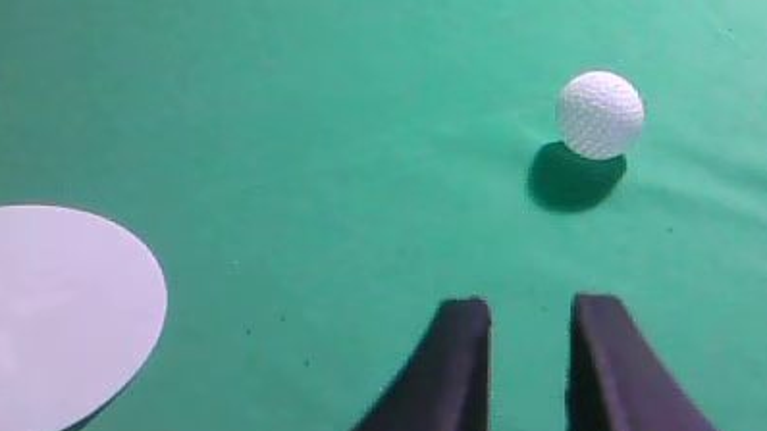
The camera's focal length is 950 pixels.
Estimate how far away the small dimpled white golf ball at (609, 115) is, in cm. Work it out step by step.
Actual size ≈ 3.8 cm
Endpoints: (557, 115), (644, 115)
Size in the image = 644 − 557 = 87 px
Depth = focal length × actual size / size in the image = 950 × 3.8 / 87 = 41.5 cm
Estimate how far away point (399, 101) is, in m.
0.47
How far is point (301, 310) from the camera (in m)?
0.36
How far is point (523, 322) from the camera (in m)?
0.36
